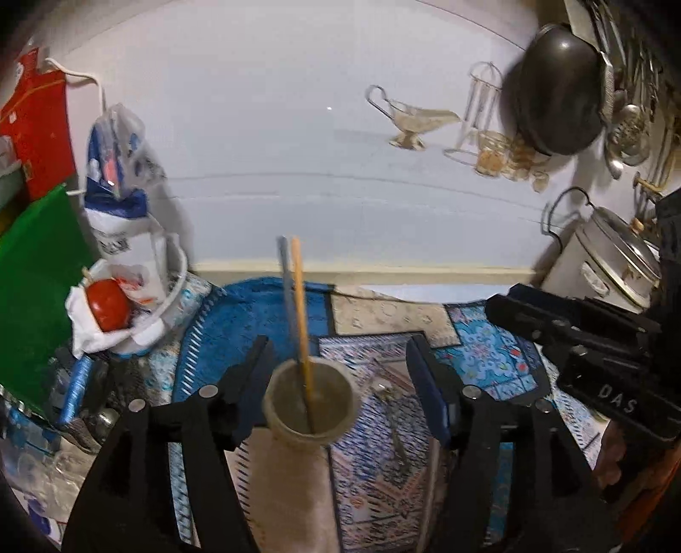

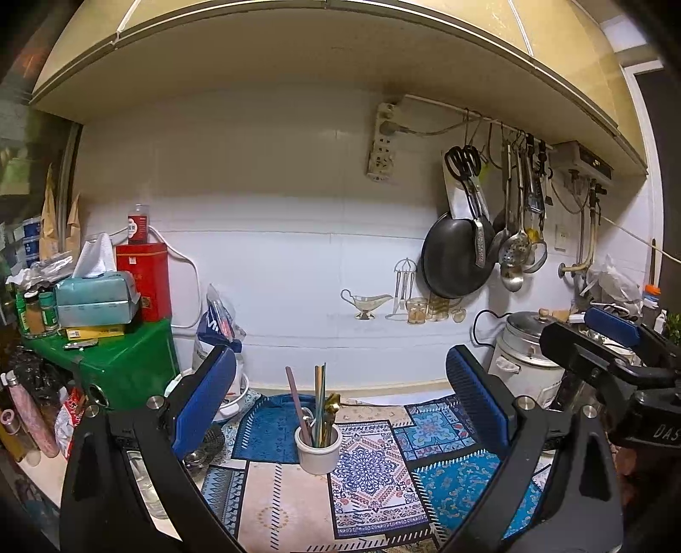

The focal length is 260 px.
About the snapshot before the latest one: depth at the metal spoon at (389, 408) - 31 cm.
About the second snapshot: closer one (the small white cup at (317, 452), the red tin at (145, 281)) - The small white cup.
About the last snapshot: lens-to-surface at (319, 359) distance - 68 cm.
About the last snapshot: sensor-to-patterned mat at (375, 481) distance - 41 cm.
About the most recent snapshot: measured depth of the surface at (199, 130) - 52 cm.
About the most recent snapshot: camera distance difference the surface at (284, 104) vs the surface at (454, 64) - 18 cm.
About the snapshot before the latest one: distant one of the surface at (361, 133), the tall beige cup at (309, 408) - The surface at (361, 133).
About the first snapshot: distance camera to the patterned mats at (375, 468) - 25 cm.
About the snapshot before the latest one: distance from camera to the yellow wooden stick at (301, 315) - 25 cm.
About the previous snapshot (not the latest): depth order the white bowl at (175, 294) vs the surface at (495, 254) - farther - The surface at (495, 254).
